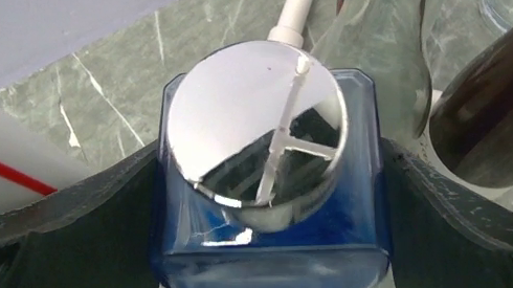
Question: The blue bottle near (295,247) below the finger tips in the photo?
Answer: Yep.

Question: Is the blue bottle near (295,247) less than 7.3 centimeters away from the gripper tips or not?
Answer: Yep.

